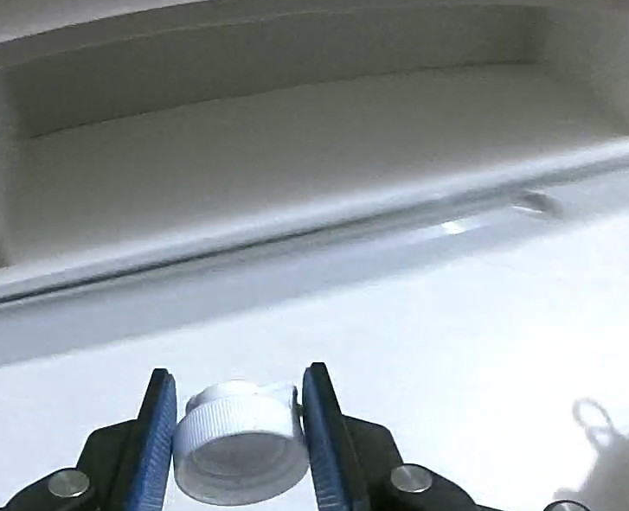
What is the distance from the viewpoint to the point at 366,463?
0.09 meters

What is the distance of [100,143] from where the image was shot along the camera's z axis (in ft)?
1.18

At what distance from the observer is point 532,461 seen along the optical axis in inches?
7.84

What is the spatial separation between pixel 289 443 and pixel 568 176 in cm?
31.9

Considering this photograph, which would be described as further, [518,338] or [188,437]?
[518,338]

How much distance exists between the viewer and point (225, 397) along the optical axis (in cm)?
11.0

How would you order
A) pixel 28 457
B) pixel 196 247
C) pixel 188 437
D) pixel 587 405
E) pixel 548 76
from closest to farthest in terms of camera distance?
pixel 188 437 → pixel 28 457 → pixel 587 405 → pixel 196 247 → pixel 548 76

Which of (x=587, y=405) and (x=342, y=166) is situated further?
(x=342, y=166)

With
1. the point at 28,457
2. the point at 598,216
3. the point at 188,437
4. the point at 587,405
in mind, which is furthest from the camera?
the point at 598,216

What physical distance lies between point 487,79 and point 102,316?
1.284 ft

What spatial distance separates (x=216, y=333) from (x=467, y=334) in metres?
0.12

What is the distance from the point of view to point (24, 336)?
233mm

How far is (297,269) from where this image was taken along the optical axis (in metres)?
0.27

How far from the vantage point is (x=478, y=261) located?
0.28m

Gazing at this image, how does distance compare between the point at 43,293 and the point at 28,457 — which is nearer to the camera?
the point at 28,457

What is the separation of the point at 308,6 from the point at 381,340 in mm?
164

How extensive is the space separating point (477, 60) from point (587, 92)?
0.373 ft

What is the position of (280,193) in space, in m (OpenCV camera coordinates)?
(-0.020, -0.037, 0.317)

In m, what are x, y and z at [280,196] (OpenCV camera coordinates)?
(-0.020, -0.035, 0.313)

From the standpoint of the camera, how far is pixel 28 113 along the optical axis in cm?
35.3

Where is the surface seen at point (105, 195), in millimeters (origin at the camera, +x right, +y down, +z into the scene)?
(-130, -38, 312)

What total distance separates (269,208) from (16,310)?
153mm

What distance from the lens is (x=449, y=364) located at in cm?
23.4
